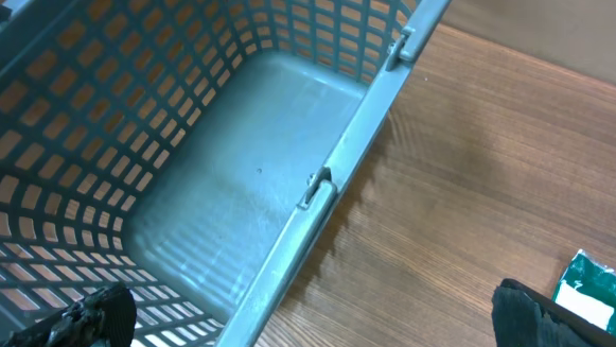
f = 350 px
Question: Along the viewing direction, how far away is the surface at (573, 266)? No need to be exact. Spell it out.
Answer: thirty-nine centimetres

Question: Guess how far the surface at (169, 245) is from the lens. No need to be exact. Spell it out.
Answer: forty-four centimetres

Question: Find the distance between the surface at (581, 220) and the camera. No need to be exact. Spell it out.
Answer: forty-two centimetres

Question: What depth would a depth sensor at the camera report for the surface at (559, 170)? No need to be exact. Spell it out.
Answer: forty-five centimetres

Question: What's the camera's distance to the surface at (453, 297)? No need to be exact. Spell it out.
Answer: forty-one centimetres

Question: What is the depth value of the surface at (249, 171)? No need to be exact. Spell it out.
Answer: forty-seven centimetres

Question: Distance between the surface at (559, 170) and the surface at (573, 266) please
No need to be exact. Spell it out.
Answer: thirteen centimetres

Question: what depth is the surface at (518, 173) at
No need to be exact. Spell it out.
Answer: forty-five centimetres

